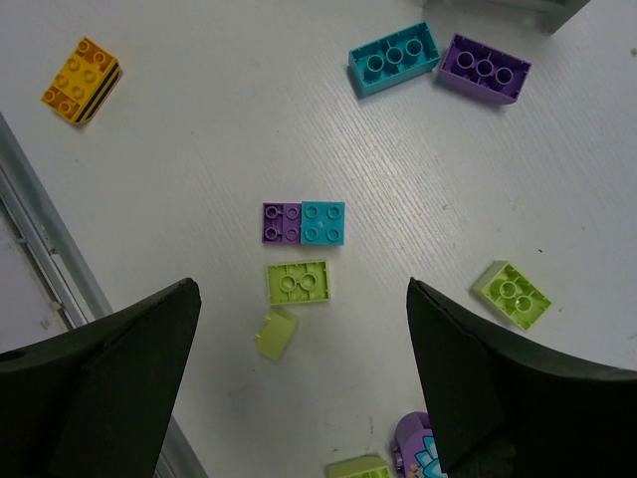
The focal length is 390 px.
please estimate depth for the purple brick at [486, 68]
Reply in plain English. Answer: It's about 302 mm away.
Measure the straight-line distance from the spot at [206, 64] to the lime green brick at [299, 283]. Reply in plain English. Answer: Around 199 mm, point to point.
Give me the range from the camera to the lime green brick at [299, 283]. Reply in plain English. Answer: Somewhere near 310 mm.
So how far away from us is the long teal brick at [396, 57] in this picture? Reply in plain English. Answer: Around 309 mm.
